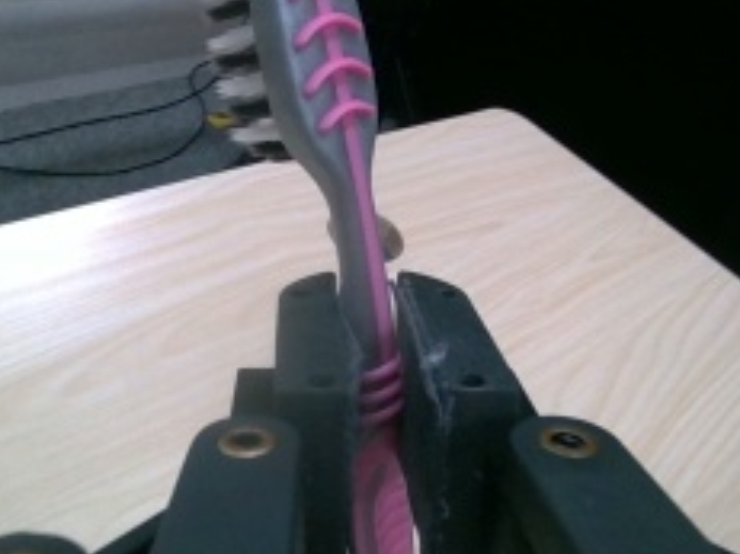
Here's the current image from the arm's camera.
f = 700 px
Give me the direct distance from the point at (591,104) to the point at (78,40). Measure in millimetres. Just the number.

1326

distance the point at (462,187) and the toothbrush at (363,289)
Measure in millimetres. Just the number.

433

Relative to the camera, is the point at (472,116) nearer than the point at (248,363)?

No.

